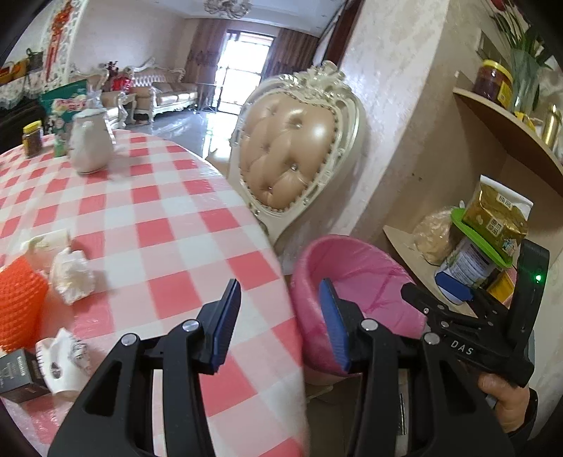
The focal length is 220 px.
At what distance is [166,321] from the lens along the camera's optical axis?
0.19 metres

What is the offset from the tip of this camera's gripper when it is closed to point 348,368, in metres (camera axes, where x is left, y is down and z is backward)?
(-0.024, 0.013, 0.069)

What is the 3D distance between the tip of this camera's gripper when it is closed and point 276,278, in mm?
164

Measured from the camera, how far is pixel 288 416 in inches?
5.95

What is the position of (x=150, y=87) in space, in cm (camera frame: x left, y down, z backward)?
(223.7, -246.6, -259.3)

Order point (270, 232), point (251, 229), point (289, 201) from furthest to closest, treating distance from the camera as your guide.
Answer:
point (270, 232), point (289, 201), point (251, 229)

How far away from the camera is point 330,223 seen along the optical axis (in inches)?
26.47

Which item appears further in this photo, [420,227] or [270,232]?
[270,232]

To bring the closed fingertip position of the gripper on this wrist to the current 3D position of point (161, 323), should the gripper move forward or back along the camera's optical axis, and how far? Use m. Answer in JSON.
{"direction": "forward", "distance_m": 0.060}

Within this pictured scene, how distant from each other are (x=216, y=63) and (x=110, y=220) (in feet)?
18.54

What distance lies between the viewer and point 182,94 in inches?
140.59

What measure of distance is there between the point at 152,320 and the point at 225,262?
0.419 feet

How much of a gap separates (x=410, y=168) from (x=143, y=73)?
4.73m

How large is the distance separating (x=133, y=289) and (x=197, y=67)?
5.93 m

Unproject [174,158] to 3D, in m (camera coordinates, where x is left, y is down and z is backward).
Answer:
(0.276, -0.188, -0.488)

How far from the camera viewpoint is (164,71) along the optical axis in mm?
3414

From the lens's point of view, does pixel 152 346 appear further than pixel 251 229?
No

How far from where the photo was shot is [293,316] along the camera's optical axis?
0.25 metres

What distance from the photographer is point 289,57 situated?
376.0 cm

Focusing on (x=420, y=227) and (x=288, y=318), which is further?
(x=420, y=227)

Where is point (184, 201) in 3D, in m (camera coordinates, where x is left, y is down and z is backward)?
(0.175, -0.054, -0.364)

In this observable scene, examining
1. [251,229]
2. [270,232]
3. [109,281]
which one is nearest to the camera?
[109,281]

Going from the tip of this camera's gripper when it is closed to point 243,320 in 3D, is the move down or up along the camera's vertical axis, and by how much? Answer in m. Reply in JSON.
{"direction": "down", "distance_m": 0.066}

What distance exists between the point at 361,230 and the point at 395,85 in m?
0.39

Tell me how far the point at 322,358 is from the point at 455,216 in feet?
1.12

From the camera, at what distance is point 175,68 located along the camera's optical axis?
12.481ft

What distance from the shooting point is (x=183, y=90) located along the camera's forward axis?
3.84m
